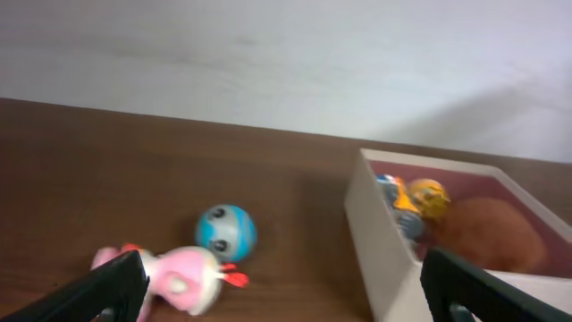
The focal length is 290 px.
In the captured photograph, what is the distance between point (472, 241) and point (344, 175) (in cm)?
22.6

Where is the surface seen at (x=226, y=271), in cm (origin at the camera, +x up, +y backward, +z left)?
(-11.3, -29.7, 6.2)

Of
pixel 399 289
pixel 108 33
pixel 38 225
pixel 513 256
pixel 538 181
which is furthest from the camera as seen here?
pixel 538 181

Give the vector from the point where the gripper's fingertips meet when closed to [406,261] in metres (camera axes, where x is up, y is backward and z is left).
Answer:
(-0.046, -0.135, -0.096)

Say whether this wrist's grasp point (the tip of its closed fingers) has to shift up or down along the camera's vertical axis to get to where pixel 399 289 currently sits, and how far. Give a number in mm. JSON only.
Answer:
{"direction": "down", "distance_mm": 70}

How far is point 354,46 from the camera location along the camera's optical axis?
0.557 m

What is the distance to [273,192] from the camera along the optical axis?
0.430m

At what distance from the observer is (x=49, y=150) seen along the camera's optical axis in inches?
17.25

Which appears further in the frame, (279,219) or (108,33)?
(108,33)

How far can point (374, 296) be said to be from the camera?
0.913 ft

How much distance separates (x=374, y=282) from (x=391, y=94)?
1.429 feet

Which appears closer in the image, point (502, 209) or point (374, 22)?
point (502, 209)

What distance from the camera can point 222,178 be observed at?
1.448ft

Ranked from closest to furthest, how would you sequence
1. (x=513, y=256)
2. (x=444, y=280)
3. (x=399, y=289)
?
(x=444, y=280) → (x=399, y=289) → (x=513, y=256)

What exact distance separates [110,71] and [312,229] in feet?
1.619

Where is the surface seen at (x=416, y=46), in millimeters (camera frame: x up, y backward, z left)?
(225, -561, -251)

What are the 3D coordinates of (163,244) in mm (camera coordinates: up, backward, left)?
(-91, -315, 135)

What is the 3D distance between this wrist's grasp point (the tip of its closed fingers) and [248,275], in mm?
222

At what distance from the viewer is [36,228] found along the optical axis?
1.012ft

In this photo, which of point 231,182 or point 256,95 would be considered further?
point 256,95

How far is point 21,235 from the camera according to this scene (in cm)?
29.8

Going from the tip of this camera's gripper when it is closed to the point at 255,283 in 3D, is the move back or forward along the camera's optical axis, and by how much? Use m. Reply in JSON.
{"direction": "forward", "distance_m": 0.195}

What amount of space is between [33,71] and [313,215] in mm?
598

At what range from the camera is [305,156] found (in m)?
0.541

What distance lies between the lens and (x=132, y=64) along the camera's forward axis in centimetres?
55.4

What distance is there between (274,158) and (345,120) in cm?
20.5

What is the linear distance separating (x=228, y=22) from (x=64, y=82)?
1.137 feet
